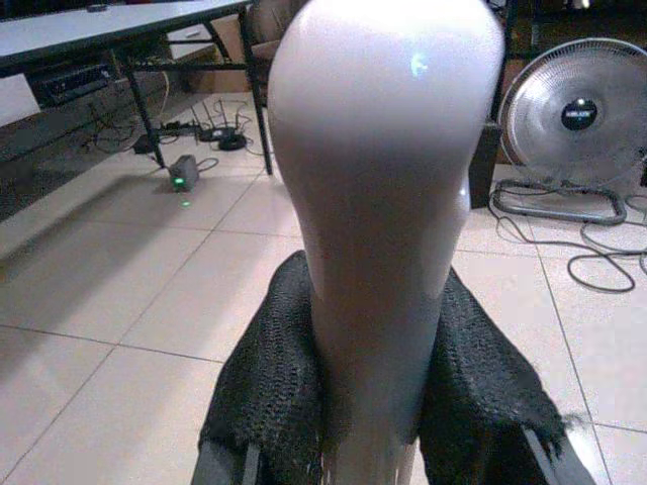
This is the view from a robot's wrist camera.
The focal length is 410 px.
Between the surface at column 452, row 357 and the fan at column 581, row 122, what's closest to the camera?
the surface at column 452, row 357
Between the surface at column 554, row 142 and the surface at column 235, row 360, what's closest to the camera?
the surface at column 235, row 360
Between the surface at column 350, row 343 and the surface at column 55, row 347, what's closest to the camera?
the surface at column 350, row 343
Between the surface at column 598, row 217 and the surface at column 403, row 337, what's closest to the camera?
the surface at column 403, row 337
